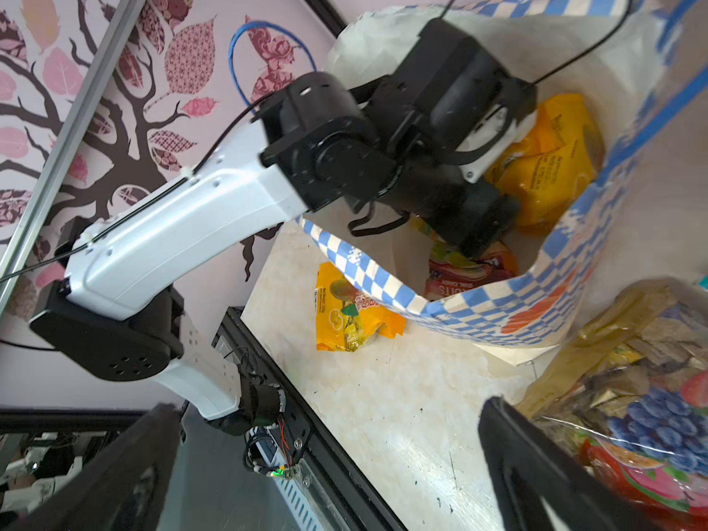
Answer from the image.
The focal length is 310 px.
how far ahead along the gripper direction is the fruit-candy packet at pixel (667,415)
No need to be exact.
0.09 m.
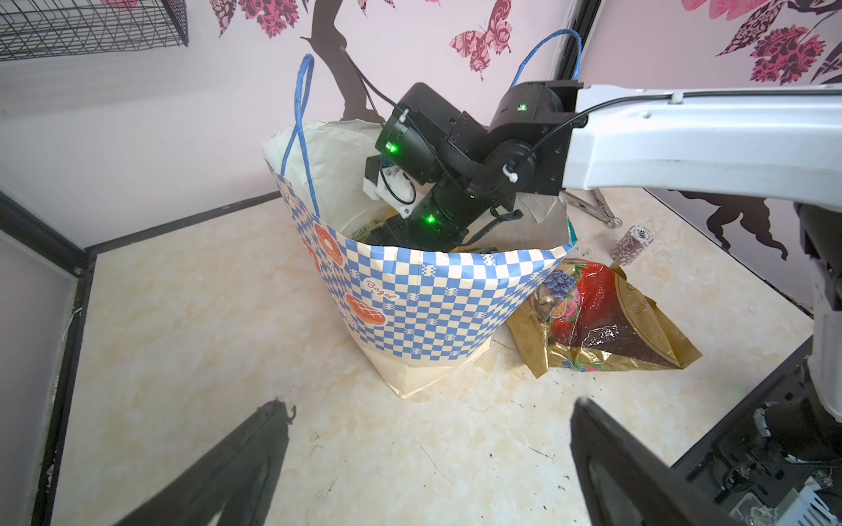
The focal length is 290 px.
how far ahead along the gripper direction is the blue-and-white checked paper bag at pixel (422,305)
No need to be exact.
0.16 m.
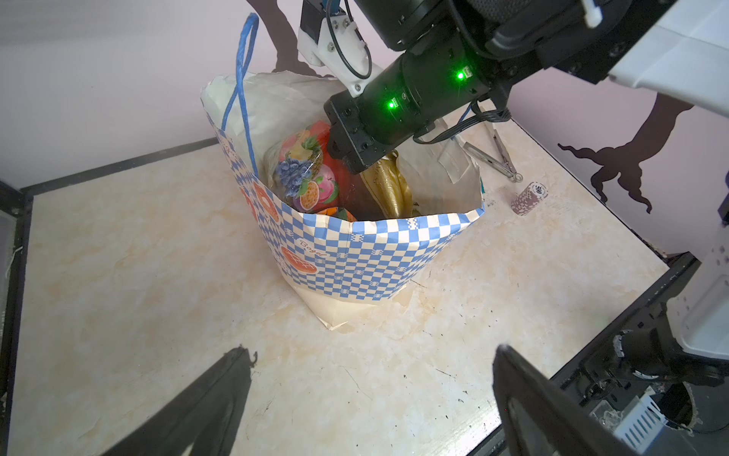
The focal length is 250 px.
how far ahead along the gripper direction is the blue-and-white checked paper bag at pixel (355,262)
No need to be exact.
0.15 m.
